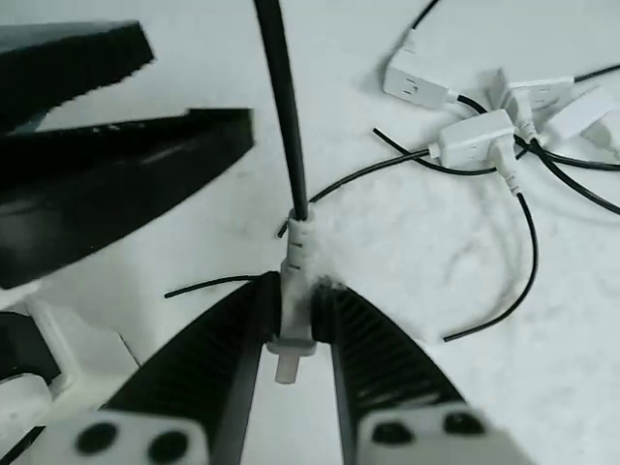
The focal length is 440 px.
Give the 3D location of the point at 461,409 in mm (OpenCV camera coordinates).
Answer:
(28, 33, 80)

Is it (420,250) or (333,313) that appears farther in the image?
(420,250)

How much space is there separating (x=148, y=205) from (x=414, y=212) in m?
0.24

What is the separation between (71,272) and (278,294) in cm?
24.1

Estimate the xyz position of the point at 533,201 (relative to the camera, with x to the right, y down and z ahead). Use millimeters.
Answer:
(157, -17, 305)

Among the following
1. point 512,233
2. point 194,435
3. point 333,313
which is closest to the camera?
point 194,435

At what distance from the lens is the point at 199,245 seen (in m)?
0.31

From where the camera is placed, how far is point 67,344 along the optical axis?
7.20 inches

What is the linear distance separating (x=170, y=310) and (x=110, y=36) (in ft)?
0.67

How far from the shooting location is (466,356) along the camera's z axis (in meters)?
0.27

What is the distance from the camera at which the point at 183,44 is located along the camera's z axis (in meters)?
0.40

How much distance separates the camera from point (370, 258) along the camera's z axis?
300 mm

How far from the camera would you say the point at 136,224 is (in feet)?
0.33

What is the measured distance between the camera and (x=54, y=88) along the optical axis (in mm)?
127

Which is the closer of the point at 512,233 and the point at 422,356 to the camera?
the point at 422,356

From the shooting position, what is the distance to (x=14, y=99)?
0.12m

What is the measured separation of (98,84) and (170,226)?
194 millimetres

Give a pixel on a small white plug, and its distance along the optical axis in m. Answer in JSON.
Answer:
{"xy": [289, 359], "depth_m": 0.137}
